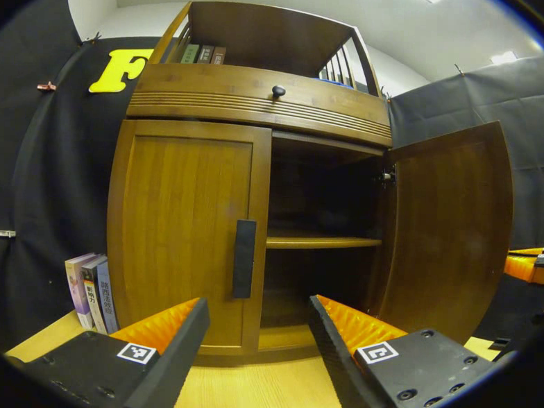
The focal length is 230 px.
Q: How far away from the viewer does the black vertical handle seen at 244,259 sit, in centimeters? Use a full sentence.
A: Relative to the camera, the black vertical handle seen at 244,259 sits at a depth of 32.7 cm.
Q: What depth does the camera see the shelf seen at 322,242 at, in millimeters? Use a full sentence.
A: From where the picture was taken, the shelf seen at 322,242 is about 417 mm away.
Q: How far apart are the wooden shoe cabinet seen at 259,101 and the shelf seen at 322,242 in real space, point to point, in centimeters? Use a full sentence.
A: The segment joining the wooden shoe cabinet seen at 259,101 and the shelf seen at 322,242 has a length of 32.7 cm.
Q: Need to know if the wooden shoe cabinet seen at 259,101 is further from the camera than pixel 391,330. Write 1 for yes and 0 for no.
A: 1
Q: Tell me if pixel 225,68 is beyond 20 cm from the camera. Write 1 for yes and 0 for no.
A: 1
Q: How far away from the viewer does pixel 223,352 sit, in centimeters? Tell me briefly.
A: In camera coordinates, pixel 223,352 has a depth of 35.6 cm.
